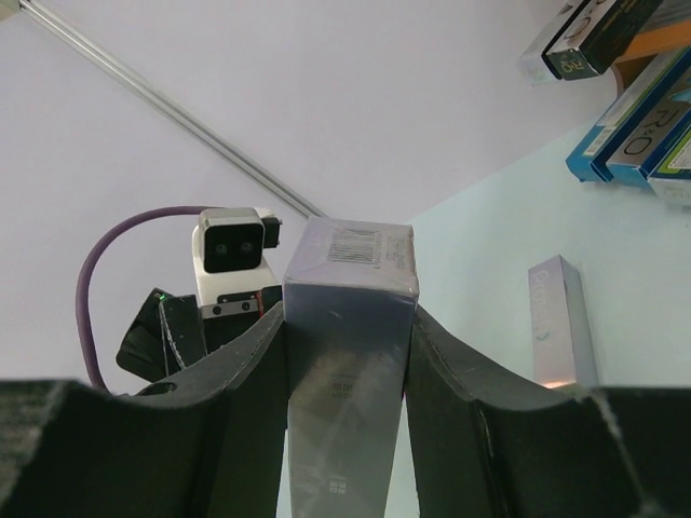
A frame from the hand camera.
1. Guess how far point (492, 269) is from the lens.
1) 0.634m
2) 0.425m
1) 0.634m
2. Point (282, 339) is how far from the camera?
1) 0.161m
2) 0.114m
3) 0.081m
2) 0.114m
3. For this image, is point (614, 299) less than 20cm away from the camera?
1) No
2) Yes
1) No
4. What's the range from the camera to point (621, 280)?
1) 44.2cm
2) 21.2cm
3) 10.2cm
1) 44.2cm
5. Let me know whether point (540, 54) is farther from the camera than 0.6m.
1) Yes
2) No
2) No
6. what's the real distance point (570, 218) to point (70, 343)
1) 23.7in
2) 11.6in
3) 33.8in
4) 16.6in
3) 33.8in
